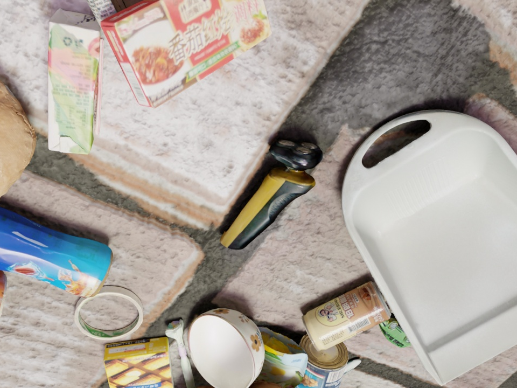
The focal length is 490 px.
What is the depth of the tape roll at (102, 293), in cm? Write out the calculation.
Edge pixels: (74, 312), (143, 312)
Real size ≈ 9.1 cm
Size in the image = 143 - 74 = 69 px
Depth = focal length × real size / size in the image = 490 × 9.1 / 69 = 64.6 cm
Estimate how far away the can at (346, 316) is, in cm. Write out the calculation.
Edge pixels: (307, 334), (383, 297)
Real size ≈ 12.1 cm
Size in the image = √((383 - 307)² + (334 - 297)²) = 85 px
Depth = focal length × real size / size in the image = 490 × 12.1 / 85 = 69.8 cm
